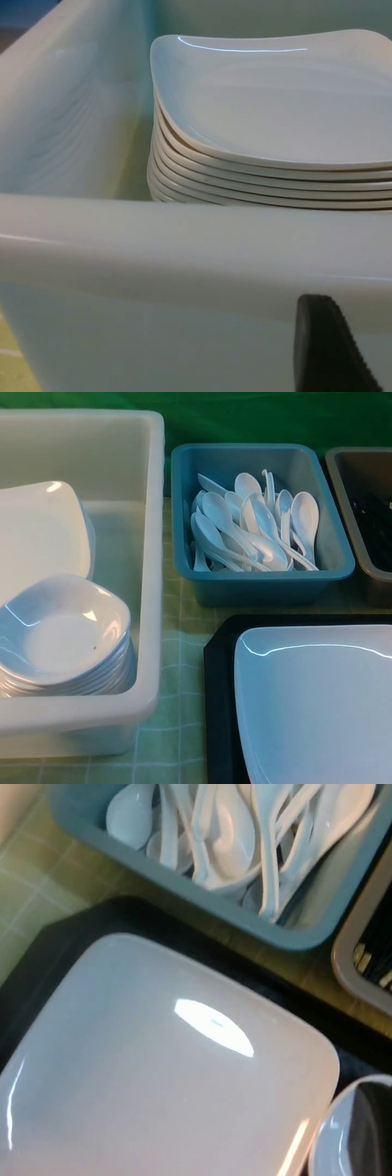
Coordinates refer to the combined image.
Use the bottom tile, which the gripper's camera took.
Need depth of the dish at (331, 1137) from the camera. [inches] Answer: 14.6 inches.
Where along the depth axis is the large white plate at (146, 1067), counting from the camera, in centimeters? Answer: 38.5 centimeters.
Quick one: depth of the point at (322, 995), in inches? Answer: 15.9 inches.
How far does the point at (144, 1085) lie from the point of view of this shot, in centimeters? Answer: 38.3 centimeters.
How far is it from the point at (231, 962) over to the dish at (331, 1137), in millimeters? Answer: 156 millimeters.
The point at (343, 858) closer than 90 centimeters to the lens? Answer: Yes.
